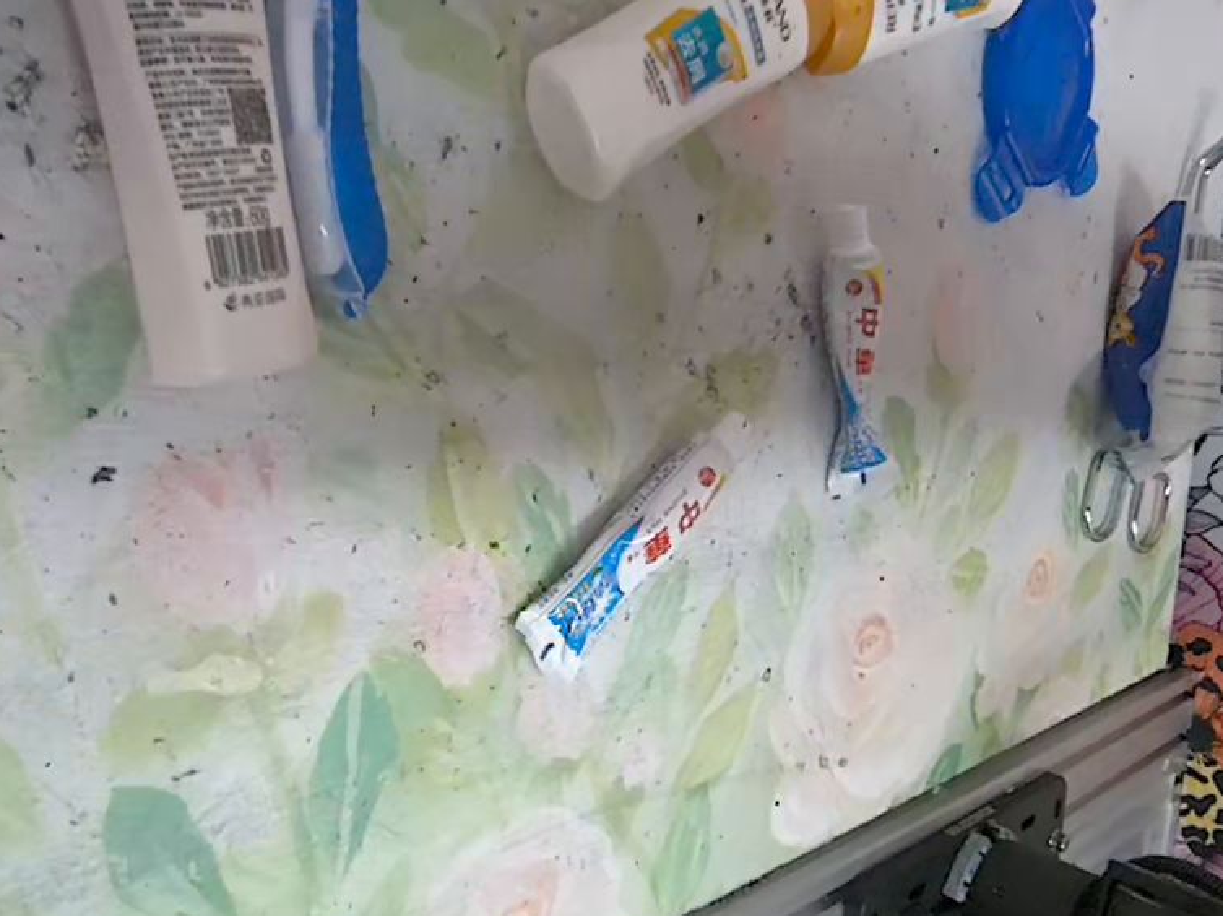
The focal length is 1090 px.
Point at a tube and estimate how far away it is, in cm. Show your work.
Position in the image: (570, 614)
Opposite edges: (533, 658), (736, 441)
Size in the image = √((736 − 533)² + (658 − 441)²) = 297 px
Actual size ≈ 9.4 cm
Distance from the camera = focal length × actual size ÷ size in the image = 1090 × 9.4 ÷ 297 = 34.5 cm
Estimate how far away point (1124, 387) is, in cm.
57.3
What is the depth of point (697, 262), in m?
0.362
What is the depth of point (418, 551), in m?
0.304
